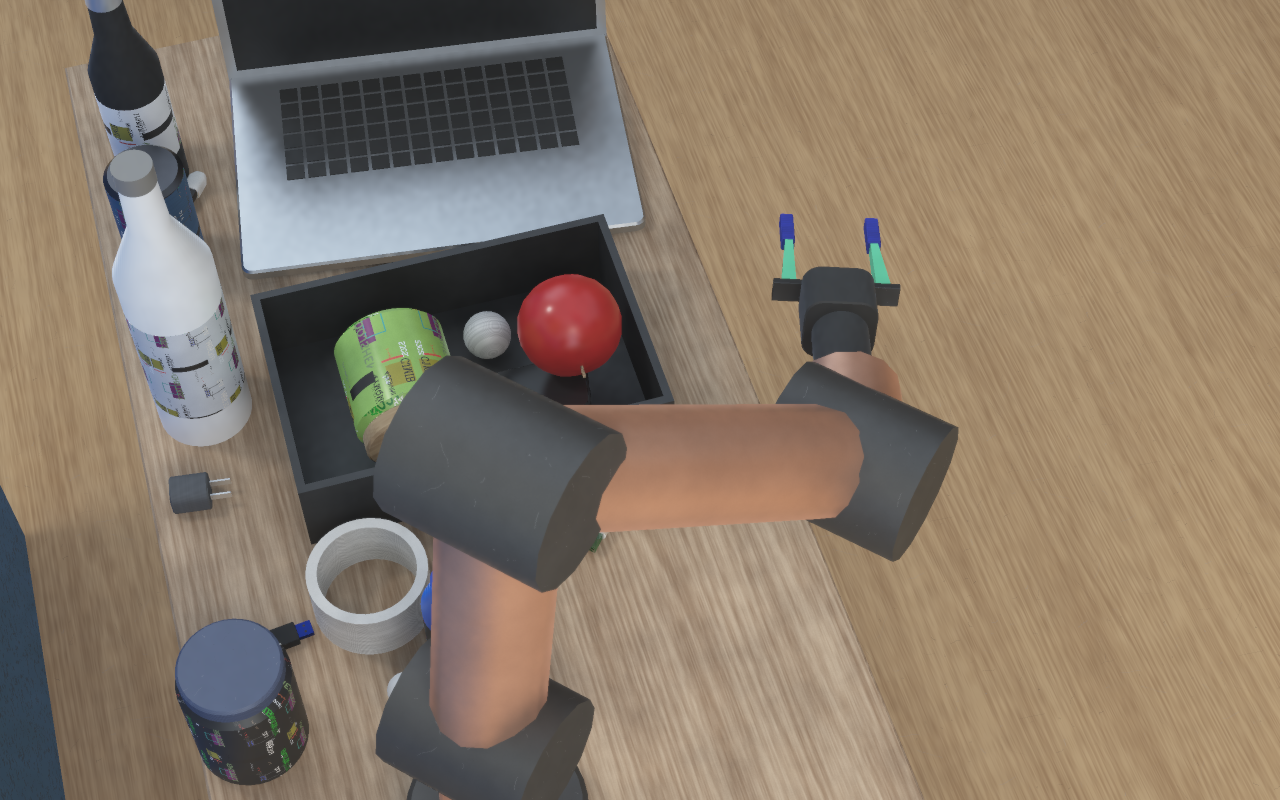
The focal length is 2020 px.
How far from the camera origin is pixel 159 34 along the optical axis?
9.792ft

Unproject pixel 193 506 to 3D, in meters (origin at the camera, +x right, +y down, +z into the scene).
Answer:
(-0.355, 0.085, 1.607)

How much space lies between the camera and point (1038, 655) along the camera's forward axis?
2396 millimetres

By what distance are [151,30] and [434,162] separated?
52.44 inches

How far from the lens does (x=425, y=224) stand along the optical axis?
1.775 metres

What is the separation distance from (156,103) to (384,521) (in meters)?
0.440

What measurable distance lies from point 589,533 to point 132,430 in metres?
1.543

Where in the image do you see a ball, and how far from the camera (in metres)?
[487,335], 1.672 metres

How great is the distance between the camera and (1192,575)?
8.065 ft

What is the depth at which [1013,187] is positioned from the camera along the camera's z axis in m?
2.814

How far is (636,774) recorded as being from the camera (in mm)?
1489

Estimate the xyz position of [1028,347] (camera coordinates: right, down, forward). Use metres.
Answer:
(0.510, -0.069, 2.655)

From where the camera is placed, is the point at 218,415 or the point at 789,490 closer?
the point at 789,490

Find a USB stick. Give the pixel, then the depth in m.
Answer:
[293,633], 1.547 m

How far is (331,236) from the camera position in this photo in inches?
69.58

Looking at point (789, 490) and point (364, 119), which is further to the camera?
point (364, 119)

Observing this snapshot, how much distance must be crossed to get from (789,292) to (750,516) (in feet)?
0.936

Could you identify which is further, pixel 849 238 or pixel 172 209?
pixel 849 238

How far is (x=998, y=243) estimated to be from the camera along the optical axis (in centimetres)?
275.6
